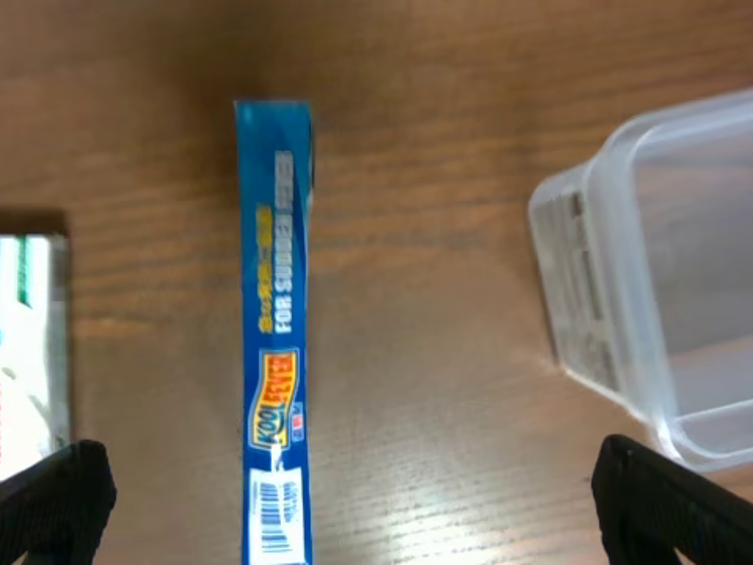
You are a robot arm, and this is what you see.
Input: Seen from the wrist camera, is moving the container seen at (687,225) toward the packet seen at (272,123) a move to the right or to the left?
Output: left
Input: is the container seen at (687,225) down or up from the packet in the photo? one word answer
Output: down
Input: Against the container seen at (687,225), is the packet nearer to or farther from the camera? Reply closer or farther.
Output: closer
